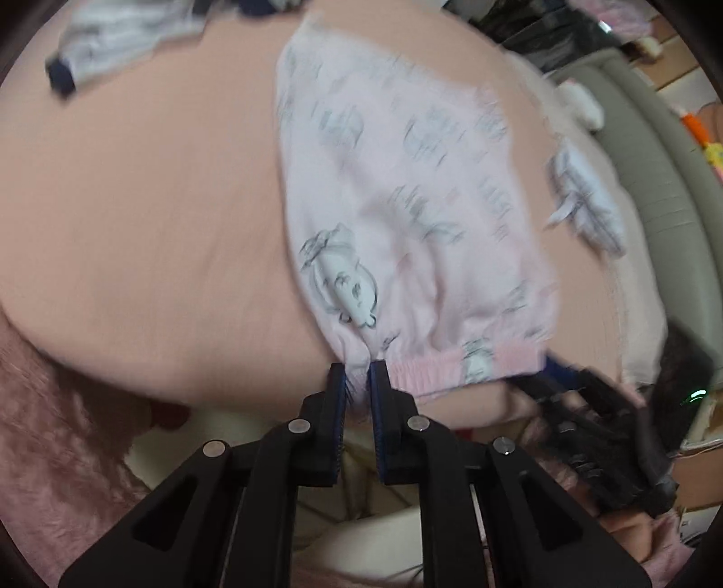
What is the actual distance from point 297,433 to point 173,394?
8.0cm

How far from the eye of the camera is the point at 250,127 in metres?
0.16

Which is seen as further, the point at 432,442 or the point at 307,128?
the point at 307,128

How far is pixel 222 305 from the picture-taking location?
0.410 feet

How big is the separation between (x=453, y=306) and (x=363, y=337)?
58 mm

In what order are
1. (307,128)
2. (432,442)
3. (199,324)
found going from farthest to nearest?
(307,128) → (199,324) → (432,442)

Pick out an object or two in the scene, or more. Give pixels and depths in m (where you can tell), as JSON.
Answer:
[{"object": "pale pink garment", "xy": [406, 203]}, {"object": "peach bed sheet", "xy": [135, 203], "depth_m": 0.119}]

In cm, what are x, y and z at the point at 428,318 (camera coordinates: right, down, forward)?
(3.9, 1.1, 14.6)

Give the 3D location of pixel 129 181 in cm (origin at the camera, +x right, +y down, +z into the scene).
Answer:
(-14.1, -7.3, 11.9)

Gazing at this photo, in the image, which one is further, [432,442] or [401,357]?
[401,357]

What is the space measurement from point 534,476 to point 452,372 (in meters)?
0.09

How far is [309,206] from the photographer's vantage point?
15.0cm

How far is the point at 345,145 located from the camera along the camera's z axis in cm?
16.9

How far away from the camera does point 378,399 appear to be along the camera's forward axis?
0.302ft

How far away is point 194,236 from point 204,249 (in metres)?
0.01

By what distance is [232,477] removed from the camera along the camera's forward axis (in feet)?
0.20

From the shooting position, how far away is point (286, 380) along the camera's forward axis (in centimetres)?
12.6

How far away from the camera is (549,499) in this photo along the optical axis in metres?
0.04
